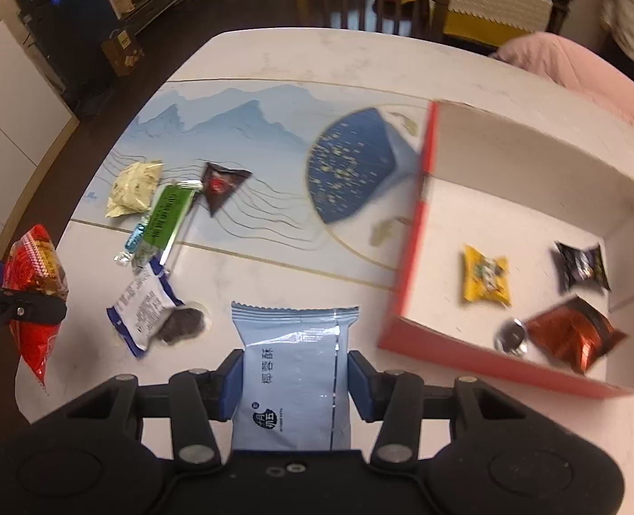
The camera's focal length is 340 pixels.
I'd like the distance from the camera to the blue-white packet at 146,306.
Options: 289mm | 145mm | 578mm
289mm
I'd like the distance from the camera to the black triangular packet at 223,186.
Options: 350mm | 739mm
350mm
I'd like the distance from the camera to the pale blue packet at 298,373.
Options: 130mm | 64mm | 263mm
130mm
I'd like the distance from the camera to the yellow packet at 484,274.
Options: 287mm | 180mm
287mm
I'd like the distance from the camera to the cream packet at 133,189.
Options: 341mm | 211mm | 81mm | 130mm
341mm
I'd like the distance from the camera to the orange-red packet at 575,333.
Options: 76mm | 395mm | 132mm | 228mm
228mm
